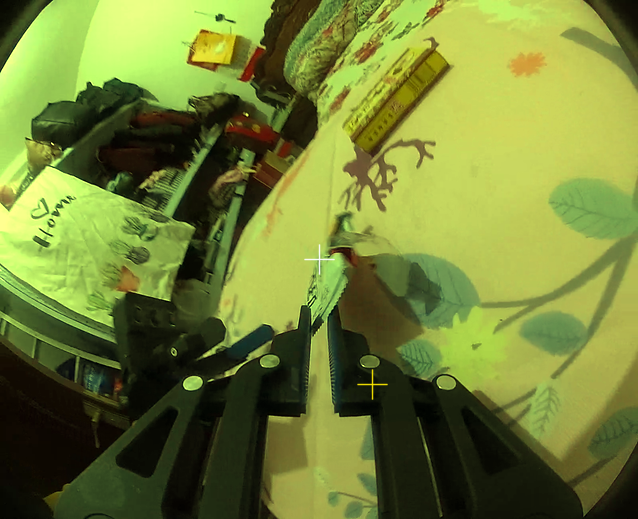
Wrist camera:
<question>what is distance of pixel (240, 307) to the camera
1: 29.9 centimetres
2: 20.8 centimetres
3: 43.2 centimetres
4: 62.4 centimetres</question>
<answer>3</answer>
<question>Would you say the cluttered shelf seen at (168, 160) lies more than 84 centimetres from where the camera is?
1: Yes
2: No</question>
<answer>1</answer>
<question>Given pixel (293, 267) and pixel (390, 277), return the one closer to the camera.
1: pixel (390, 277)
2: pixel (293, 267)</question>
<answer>1</answer>
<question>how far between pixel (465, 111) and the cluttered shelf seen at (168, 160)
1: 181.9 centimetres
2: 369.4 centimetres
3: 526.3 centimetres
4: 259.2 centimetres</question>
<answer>1</answer>
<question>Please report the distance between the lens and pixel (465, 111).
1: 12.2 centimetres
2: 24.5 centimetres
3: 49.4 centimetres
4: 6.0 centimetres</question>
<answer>1</answer>
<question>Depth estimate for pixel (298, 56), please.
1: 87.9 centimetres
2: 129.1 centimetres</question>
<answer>2</answer>
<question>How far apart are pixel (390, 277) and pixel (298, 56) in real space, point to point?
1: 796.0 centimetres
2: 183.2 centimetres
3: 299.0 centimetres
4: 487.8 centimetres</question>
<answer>2</answer>
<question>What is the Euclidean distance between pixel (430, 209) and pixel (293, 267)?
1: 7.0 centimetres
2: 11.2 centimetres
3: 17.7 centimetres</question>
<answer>3</answer>
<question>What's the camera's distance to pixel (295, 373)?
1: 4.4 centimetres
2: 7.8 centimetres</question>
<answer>2</answer>
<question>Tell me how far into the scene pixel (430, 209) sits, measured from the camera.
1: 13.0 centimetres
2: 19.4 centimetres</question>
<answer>1</answer>
